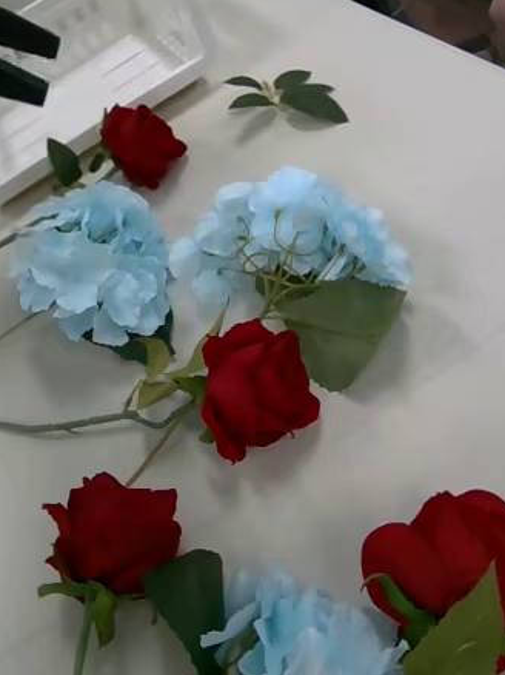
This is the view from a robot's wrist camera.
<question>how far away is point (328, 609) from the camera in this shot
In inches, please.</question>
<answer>11</answer>
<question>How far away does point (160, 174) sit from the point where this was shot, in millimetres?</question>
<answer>635</answer>
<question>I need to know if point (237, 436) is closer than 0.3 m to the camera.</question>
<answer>no</answer>
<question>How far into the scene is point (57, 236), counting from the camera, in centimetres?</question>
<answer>48</answer>
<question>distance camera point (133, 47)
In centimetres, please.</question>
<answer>85</answer>
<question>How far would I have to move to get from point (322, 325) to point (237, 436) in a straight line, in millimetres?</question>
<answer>108</answer>
